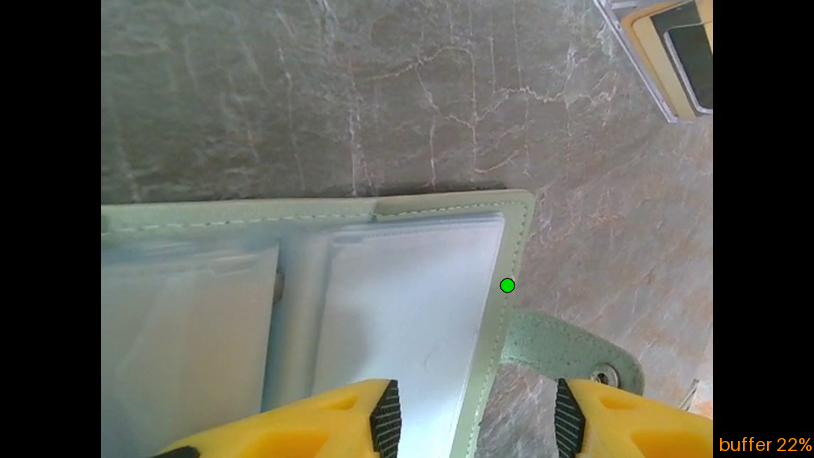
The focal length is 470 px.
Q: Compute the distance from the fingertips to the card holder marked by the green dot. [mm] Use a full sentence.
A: The Euclidean distance from the gripper fingertips to the card holder marked by the green dot is 55 mm.
